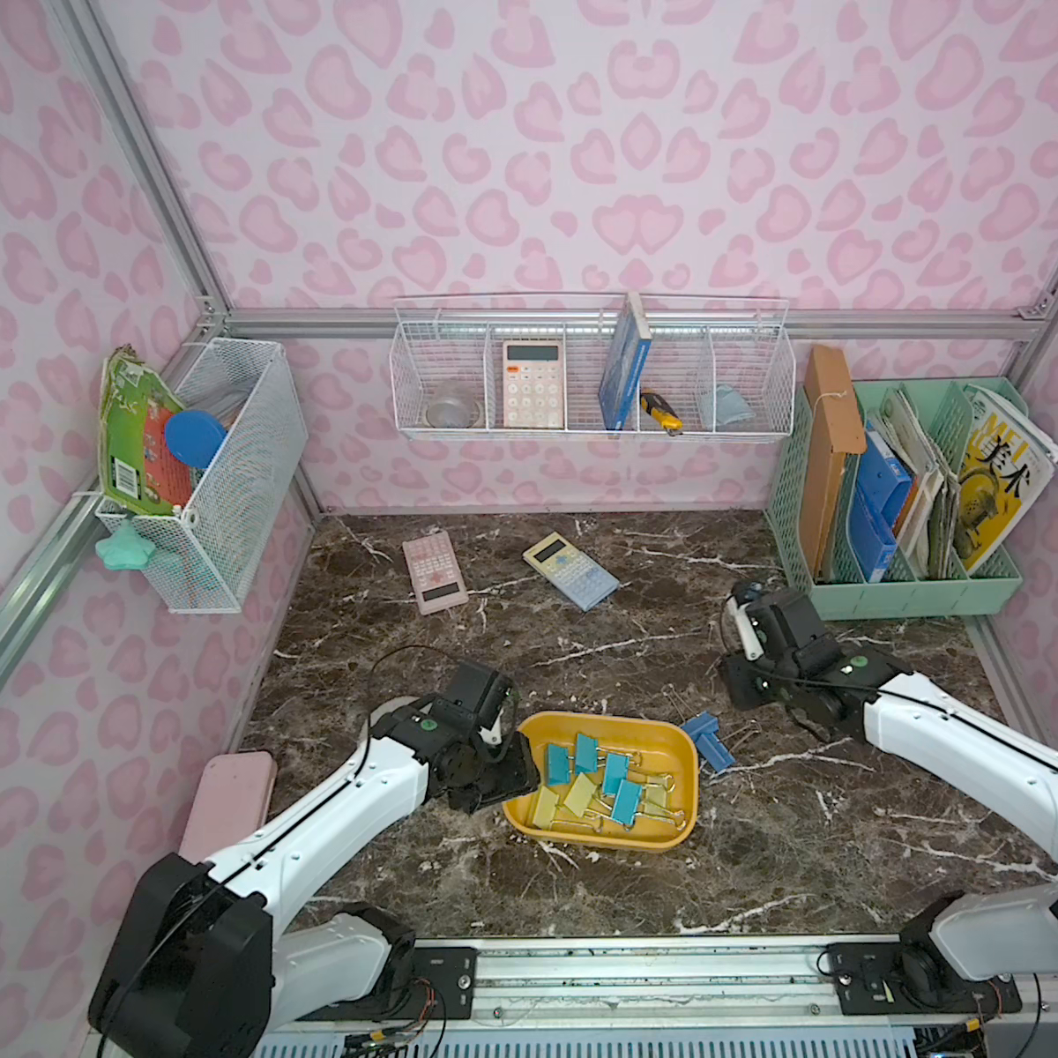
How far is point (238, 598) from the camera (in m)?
0.824
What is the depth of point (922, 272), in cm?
94.2
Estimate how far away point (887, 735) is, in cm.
57.3
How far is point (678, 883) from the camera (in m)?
0.819
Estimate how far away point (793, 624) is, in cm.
65.4
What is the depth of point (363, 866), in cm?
83.7
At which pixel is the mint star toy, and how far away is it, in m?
(131, 551), 0.638 m
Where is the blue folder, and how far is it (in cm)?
(879, 493), 98.9 cm
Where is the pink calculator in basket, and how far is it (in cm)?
(532, 372), 95.9 cm
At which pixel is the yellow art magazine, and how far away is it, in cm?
(998, 492), 100.9 cm
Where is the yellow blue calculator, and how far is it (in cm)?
(558, 559), 114.2 cm
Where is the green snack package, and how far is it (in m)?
(137, 463), 0.716 m
